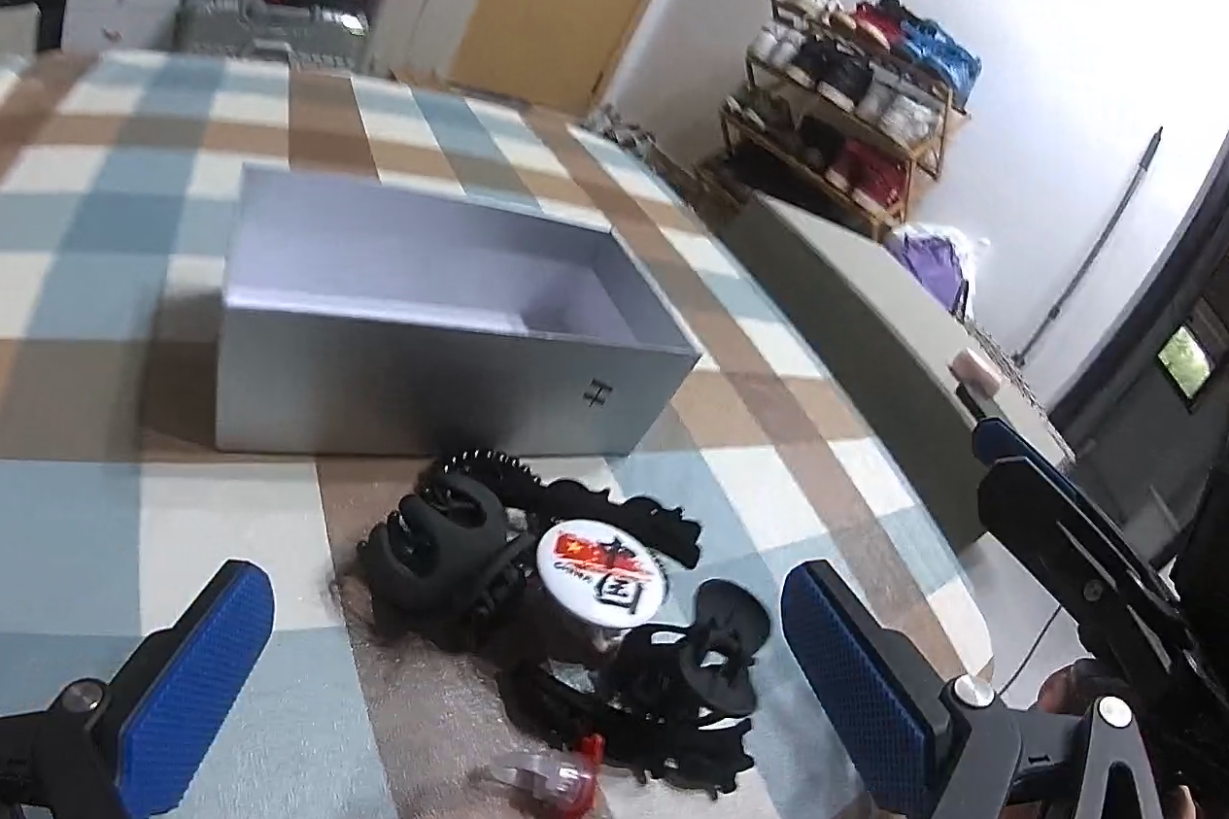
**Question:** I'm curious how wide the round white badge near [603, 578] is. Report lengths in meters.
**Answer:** 0.042

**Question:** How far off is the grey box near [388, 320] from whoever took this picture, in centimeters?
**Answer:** 17.6

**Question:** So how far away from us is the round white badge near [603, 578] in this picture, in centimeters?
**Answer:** 17.4

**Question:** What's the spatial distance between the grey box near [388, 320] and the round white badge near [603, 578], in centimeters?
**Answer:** 10.1

